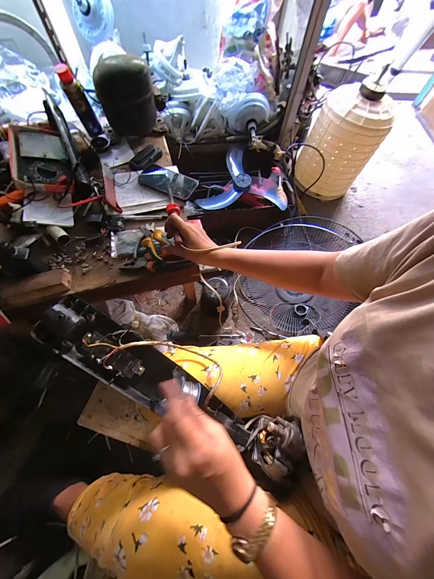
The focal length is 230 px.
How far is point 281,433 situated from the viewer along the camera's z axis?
0.34 m

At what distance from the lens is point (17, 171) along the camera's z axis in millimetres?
526

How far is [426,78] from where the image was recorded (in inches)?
62.98

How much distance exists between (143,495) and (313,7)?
1.23 metres

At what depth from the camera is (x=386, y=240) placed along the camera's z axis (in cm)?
27.6

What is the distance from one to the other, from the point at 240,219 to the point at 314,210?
18.26 inches

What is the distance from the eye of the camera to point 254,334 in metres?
0.79

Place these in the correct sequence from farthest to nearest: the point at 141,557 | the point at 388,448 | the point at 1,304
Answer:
1. the point at 1,304
2. the point at 141,557
3. the point at 388,448

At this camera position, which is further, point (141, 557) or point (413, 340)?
point (141, 557)

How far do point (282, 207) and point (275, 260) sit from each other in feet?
1.70

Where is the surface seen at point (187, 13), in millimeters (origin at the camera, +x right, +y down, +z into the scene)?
(-121, -1125, 919)

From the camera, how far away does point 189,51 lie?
1037 mm

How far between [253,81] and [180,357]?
94.1 centimetres

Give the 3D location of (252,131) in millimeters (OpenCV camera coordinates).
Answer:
(136, -610, 873)

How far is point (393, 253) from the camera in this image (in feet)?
0.85

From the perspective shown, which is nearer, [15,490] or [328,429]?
[328,429]

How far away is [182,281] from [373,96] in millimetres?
928

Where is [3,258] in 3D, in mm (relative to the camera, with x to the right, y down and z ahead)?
(-426, -62, 450)

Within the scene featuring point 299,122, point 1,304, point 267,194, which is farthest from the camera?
point 299,122

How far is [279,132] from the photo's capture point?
0.95 meters

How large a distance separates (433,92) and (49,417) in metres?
2.46

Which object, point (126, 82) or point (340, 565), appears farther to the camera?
point (126, 82)

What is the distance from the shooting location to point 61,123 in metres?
0.58
